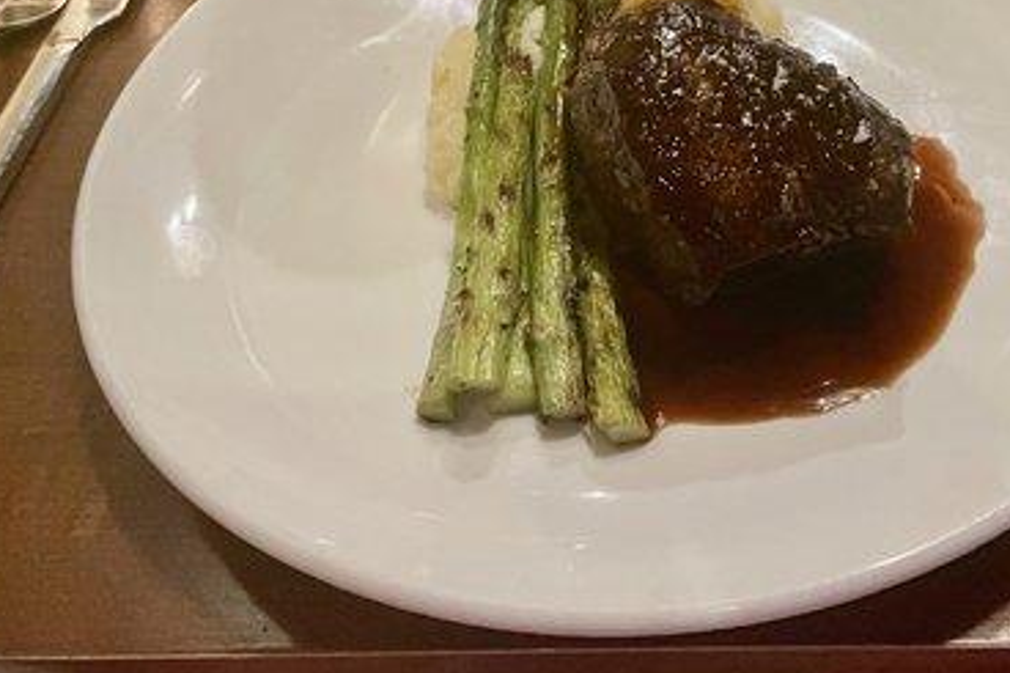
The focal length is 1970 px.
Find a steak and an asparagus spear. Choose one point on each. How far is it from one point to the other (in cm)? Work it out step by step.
Steak: at (728, 149), depth ≈ 47.9 cm
Asparagus spear: at (591, 232), depth ≈ 50.7 cm
Offset in the image plane ≈ 4.0 cm
Depth offset = 50.7 − 47.9 = 2.8 cm
Distance = √(offset in the image plane² + depth offset²) = √(4.0² + 2.8²) = 4.9 cm
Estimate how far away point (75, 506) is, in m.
0.451
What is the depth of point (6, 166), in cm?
53.5
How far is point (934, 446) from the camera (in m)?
0.421
